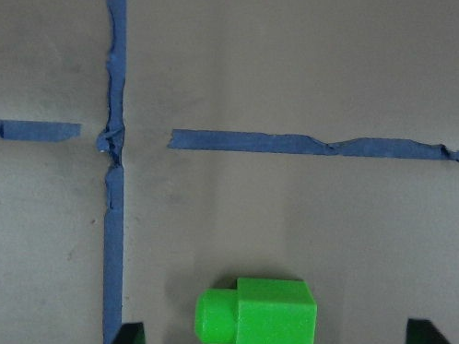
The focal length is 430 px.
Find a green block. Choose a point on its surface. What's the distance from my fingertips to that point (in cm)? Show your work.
Where the fingertips would meet: at (273, 330), depth ≈ 16.0 cm
Green block: at (256, 327), depth ≈ 20.2 cm
Ahead = object depth − fingertip depth = 20.2 − 16.0 = 4.2 cm
Right of the fingertips ≈ -0.5 cm
Down from the fingertips ≈ 1.4 cm
Total distance = √(ahead² + right² + down²) = √(4.2² + (-0.5)² + 1.4²) = 4.5 cm
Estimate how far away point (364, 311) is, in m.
0.237
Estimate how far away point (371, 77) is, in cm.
22.0
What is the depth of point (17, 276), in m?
0.228
